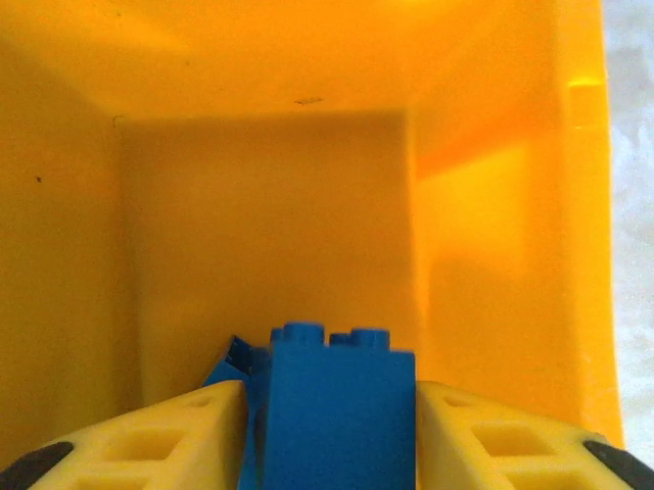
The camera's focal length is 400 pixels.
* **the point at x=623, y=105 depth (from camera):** 152 mm
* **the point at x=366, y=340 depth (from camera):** 86 mm
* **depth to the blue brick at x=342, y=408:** 79 mm
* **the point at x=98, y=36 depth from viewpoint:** 82 mm
